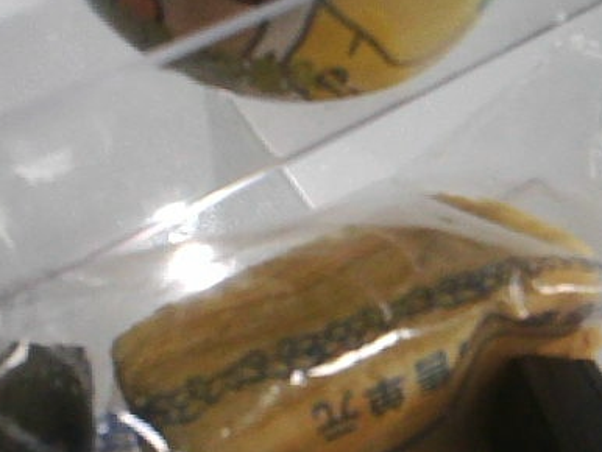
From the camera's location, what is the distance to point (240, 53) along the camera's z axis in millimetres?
108

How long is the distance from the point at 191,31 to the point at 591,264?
0.214 ft

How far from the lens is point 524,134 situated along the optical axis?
349 millimetres

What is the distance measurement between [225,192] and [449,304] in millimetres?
229

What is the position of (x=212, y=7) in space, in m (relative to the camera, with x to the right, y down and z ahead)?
(-0.012, -0.029, 0.101)

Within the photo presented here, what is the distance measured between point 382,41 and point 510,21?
0.294 meters

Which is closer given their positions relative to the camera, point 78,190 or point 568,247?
point 568,247

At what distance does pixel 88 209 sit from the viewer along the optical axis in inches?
12.22

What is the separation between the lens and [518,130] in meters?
0.350

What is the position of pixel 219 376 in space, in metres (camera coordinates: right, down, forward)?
(-0.009, 0.017, 0.088)

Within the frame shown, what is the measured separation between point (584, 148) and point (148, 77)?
199 mm

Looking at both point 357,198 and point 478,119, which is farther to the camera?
point 478,119

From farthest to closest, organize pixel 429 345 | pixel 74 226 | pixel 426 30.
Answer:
pixel 74 226 → pixel 426 30 → pixel 429 345

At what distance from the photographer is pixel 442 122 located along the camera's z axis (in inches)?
13.73

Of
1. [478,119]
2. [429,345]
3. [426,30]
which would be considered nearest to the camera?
[429,345]

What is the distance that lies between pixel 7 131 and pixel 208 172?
86 millimetres

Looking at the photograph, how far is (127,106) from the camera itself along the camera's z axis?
0.335m

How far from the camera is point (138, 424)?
86 mm

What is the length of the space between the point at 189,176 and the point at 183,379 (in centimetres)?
23.9

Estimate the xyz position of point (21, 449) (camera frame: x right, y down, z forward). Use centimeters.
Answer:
(-3.1, 2.5, 8.5)

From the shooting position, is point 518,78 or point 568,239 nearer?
point 568,239

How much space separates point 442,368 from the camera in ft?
0.308

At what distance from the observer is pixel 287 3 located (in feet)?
0.326
